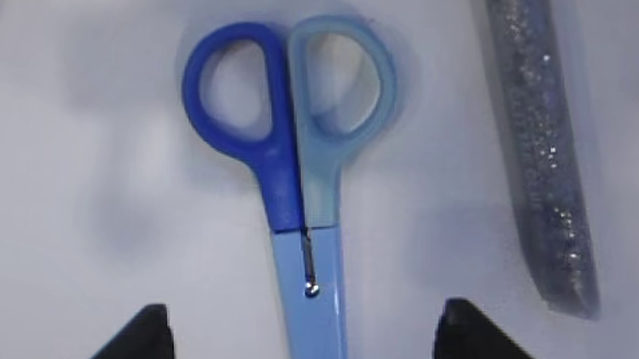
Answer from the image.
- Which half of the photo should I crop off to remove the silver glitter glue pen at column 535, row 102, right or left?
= right
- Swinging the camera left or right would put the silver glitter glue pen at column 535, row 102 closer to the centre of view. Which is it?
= right
